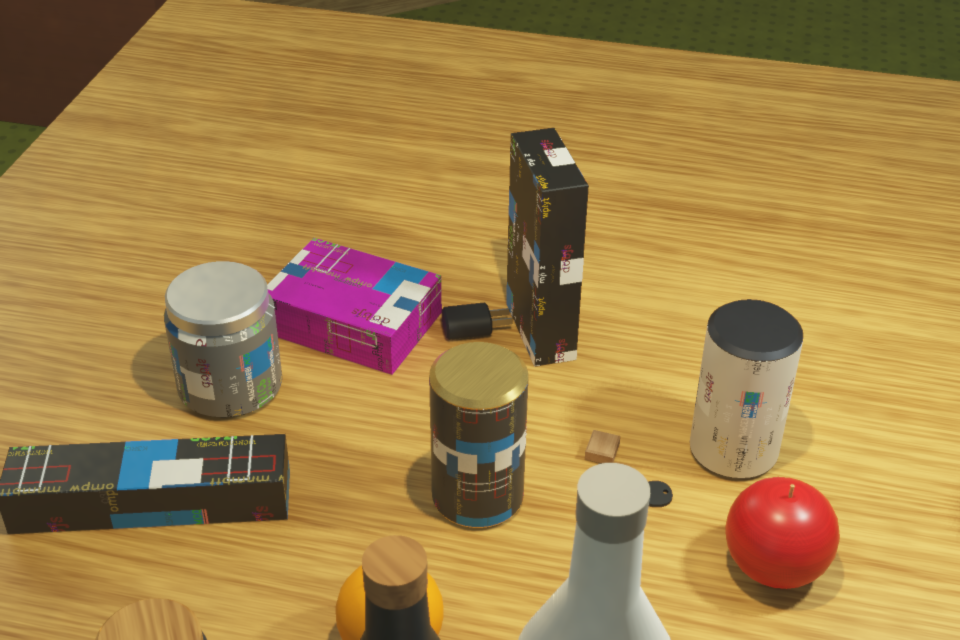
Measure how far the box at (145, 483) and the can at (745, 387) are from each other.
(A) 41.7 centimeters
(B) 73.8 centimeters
A
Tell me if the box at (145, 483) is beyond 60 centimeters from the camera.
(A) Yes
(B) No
A
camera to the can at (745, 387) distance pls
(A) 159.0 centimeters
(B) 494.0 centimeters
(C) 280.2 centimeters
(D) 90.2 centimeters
D
